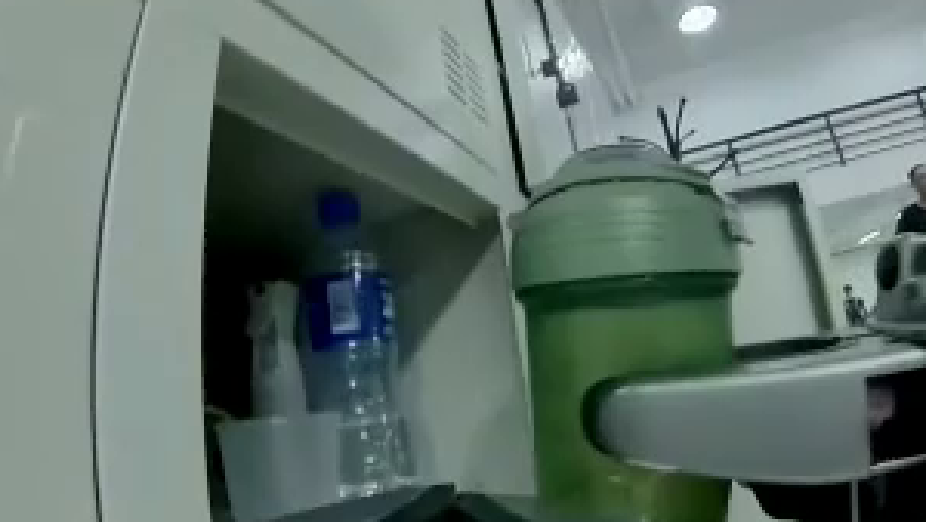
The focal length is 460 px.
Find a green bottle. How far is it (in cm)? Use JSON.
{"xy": [625, 341], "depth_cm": 13.9}
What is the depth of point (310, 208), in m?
0.358
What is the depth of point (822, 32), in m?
4.597
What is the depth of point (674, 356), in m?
0.136
